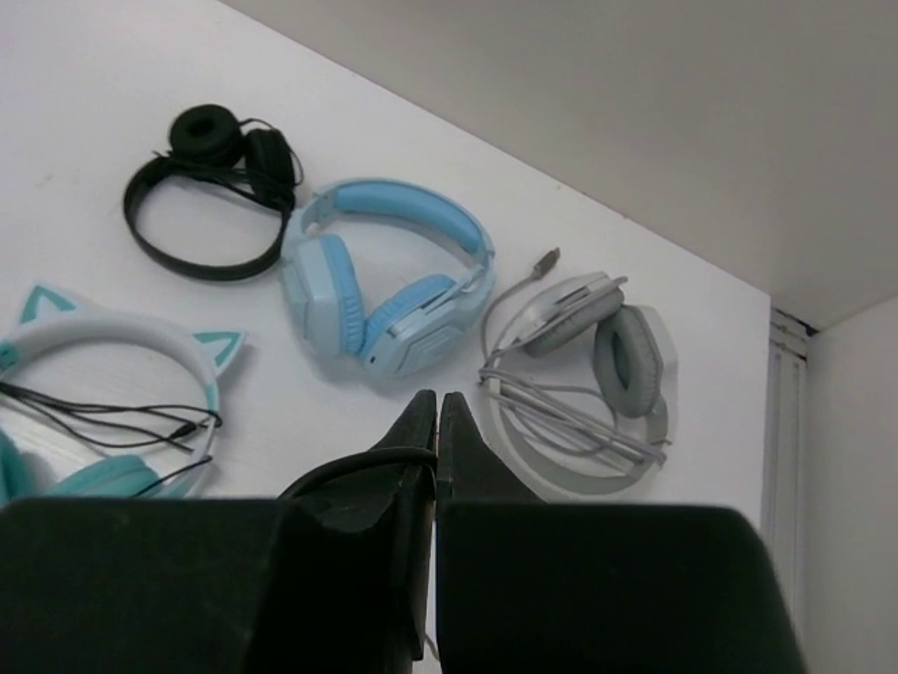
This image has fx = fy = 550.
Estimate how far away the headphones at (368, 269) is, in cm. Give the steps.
Physical size ≈ 18.5 cm
Edge pixels: (285, 237), (480, 312)
Size in the image = √((480 − 285)² + (312 − 237)²) = 209 px
Distance = focal length × physical size ÷ size in the image = 550 × 18.5 ÷ 209 = 48.7 cm
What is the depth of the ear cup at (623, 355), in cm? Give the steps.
Physical size ≈ 10.1 cm
Edge pixels: (608, 319), (648, 413)
Size in the image = √((648 − 608)² + (413 − 319)²) = 102 px
Distance = focal length × physical size ÷ size in the image = 550 × 10.1 ÷ 102 = 54.5 cm
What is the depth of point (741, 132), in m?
0.58
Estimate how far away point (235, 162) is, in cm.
53.7
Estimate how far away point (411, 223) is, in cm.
60.7
